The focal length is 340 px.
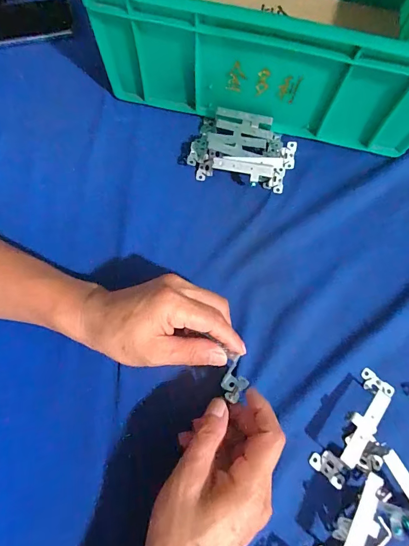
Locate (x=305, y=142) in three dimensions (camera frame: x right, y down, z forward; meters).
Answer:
(0.132, -0.170, 0.417)

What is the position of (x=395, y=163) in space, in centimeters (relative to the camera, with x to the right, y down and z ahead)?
(24.8, -14.2, 41.2)

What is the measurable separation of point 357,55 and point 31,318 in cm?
38.9

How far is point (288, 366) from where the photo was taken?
13.34 inches

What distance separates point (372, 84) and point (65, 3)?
0.437 m

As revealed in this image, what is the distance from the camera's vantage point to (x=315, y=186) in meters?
0.403

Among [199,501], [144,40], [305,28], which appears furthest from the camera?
[144,40]

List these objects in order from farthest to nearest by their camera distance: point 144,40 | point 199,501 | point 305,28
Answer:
1. point 144,40
2. point 305,28
3. point 199,501

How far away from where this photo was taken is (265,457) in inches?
9.99

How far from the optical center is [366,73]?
12.47 inches

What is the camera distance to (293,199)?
1.308ft

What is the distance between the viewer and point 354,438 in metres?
0.298

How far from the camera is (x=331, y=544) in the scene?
0.976 feet

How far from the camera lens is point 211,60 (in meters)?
0.354

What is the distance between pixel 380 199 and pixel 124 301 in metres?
0.327

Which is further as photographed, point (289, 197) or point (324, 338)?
point (289, 197)

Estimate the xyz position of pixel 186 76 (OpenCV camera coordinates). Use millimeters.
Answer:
(-20, -237, 386)

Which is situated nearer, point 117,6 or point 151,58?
point 117,6

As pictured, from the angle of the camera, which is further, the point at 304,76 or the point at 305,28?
the point at 304,76

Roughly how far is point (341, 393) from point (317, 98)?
320 mm

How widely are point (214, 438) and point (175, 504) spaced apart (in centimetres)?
4.9

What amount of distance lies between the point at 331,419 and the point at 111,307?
0.755 ft

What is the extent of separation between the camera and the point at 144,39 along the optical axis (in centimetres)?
33.9
